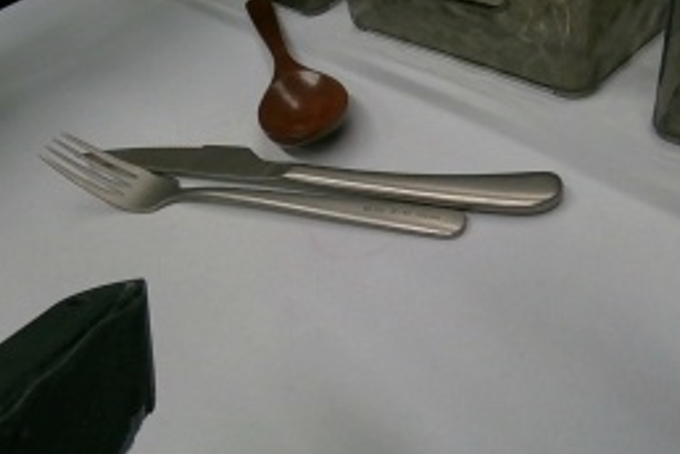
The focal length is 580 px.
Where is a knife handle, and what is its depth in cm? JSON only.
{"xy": [512, 194], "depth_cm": 20.1}
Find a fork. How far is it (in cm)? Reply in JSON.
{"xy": [122, 183], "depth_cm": 26.7}
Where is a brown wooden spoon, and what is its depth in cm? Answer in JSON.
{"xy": [301, 109], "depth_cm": 24.5}
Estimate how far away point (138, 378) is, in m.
0.081
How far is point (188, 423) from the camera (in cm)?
17.8
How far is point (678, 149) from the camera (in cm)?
20.4
